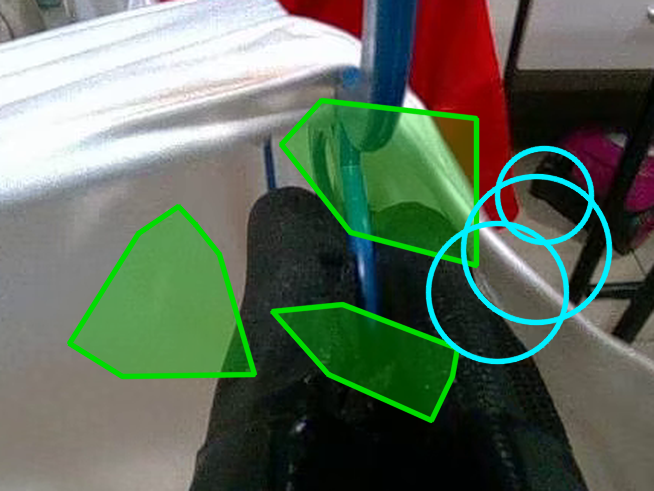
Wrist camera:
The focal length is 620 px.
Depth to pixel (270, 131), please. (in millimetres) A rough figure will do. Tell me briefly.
The z-distance from the camera to pixel (270, 131) is 102 millimetres.
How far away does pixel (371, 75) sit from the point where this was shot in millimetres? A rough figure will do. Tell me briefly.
Along the camera's viewing axis, pixel (371, 75) is 69 millimetres out.
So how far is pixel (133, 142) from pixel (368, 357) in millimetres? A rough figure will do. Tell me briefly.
A string stretched from pixel (133, 142) to pixel (368, 357) would measure 58 millimetres.
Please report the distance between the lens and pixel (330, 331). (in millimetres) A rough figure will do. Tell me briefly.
The camera is separated from pixel (330, 331) by 64 millimetres.
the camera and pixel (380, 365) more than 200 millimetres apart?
no
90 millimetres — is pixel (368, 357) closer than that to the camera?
yes
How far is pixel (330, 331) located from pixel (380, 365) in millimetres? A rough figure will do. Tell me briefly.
The Euclidean distance from pixel (330, 331) to pixel (380, 365) measures 8 millimetres.
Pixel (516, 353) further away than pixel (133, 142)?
no
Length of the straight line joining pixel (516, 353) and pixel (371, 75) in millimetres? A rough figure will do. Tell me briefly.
The Euclidean distance from pixel (516, 353) to pixel (371, 75) measures 34 millimetres.
